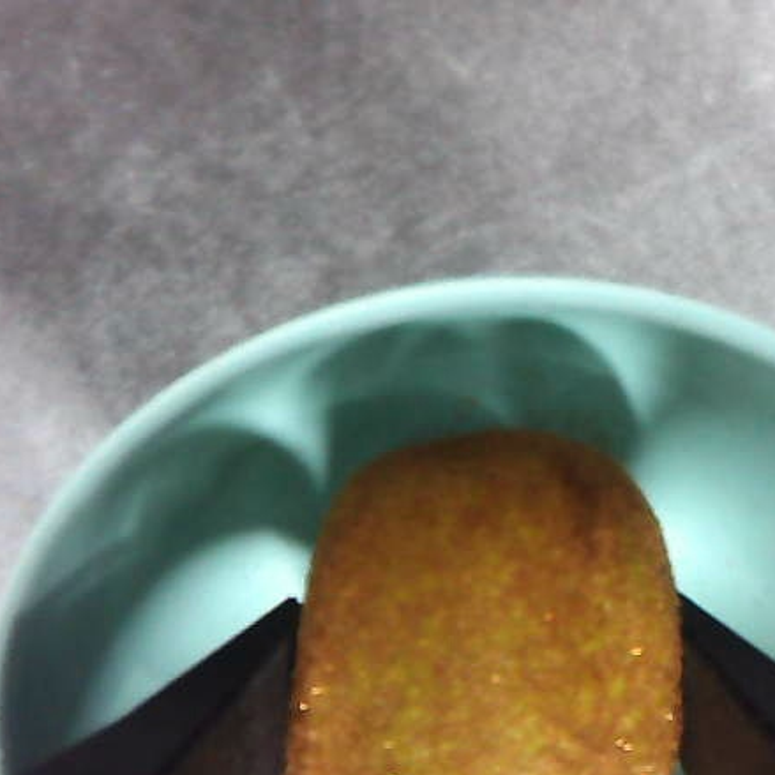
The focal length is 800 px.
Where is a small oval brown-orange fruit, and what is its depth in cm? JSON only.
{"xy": [484, 689], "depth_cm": 9.0}
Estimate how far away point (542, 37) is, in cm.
12.4
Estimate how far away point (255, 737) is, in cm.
9.9
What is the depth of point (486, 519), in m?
0.096
